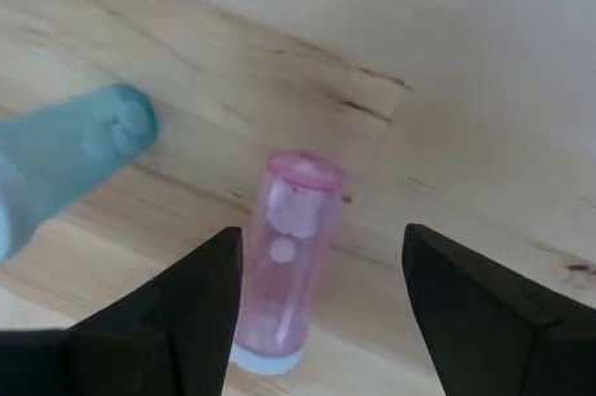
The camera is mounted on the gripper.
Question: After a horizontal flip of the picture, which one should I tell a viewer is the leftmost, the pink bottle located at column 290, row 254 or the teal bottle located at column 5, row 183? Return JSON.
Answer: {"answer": "the pink bottle"}

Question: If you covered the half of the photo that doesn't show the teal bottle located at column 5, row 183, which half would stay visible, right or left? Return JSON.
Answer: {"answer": "left"}

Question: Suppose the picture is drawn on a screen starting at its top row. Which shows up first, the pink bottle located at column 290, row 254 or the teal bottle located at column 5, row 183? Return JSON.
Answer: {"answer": "the teal bottle"}

